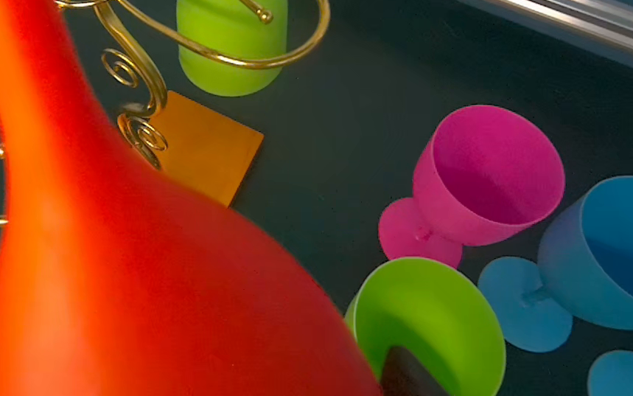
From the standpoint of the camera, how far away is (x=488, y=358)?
1.150ft

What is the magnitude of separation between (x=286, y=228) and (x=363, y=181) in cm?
9.4

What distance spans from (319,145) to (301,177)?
41 millimetres

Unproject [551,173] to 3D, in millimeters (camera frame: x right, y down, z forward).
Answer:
(150, -21, 397)

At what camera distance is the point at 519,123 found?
40.6cm

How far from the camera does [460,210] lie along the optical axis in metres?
0.377

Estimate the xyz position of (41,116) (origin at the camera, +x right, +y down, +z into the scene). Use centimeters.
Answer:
(-2.8, -0.8, 4.7)

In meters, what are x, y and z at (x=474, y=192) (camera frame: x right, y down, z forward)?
(0.121, -0.010, 0.467)

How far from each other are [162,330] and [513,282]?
0.517 m

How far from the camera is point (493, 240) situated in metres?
0.407

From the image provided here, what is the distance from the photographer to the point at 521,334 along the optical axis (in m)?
0.521

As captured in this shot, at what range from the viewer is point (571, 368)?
1.707 ft

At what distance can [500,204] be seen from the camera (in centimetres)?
44.7

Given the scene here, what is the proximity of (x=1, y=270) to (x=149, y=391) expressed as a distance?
0.022 metres

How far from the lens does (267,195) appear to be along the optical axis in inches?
20.84

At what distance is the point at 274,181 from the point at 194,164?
0.085m

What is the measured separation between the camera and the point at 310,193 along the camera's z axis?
53.8 cm
